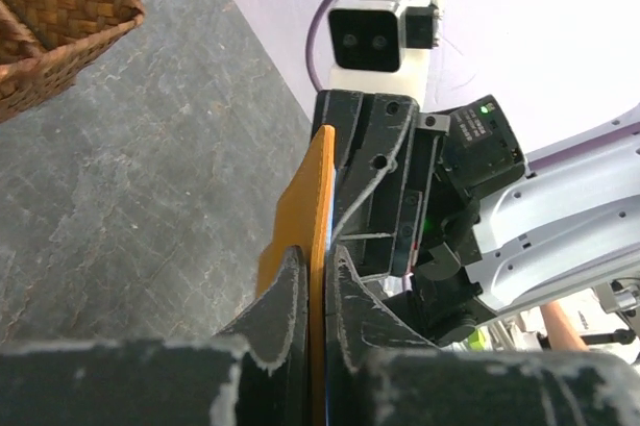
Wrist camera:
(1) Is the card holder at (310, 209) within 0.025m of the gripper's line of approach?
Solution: yes
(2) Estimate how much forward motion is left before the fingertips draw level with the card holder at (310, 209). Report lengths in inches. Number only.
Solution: 0.3
